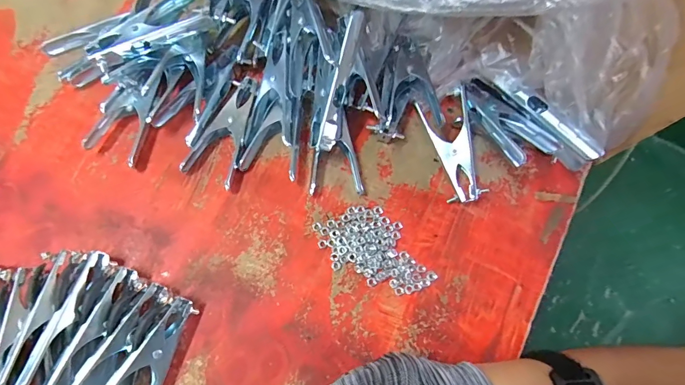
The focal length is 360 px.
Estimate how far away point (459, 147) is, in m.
0.401
